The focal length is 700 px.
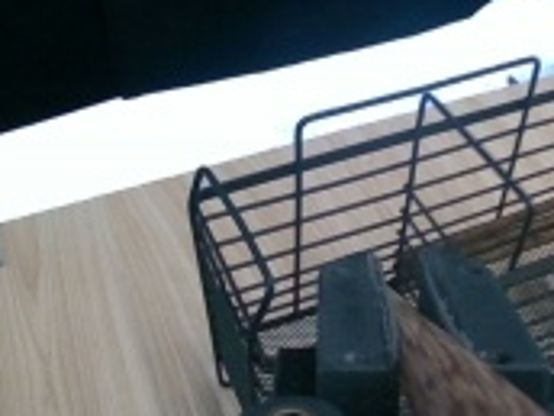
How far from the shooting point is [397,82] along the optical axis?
1.482m

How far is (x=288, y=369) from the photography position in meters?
0.090

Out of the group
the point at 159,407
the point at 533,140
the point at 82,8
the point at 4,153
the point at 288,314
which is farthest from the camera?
the point at 4,153

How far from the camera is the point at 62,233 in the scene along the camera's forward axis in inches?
17.46

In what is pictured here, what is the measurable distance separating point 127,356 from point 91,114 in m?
0.977

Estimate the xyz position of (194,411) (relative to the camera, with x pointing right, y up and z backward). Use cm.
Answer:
(-4.1, -10.2, -34.8)

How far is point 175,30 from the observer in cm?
124.3

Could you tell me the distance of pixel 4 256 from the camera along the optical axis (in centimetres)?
43.2

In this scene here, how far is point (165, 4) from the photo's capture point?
120.6 cm

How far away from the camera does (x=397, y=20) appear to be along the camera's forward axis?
56.28 inches

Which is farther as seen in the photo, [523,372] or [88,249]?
[88,249]

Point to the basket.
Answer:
(429, 230)

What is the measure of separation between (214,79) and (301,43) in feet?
0.592

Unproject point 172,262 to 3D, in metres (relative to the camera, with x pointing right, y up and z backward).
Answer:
(-0.061, -0.033, -0.421)

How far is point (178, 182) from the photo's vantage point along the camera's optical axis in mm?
474

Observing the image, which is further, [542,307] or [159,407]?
[542,307]

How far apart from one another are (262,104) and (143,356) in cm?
106.5

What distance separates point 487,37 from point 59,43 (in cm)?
89.9
